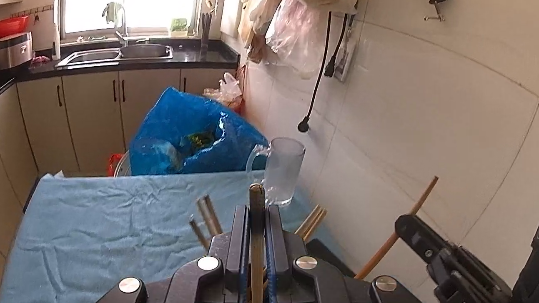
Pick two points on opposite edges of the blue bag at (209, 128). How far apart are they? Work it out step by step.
True span ≈ 39.8 cm
Edge pixels: (137, 131), (254, 127)
Apparent span = √((254 - 137)² + (131 - 127)²) = 117 px
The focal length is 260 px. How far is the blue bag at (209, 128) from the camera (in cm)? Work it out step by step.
Distance from the camera = focal length × true span / apparent span = 260 × 39.8 / 117 = 88.4 cm
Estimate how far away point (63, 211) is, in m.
0.44
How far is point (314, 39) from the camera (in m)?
0.68
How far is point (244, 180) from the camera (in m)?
0.67
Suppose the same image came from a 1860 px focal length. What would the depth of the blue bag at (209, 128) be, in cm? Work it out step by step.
Distance from the camera = focal length × true span / apparent span = 1860 × 39.8 / 117 = 632.7 cm
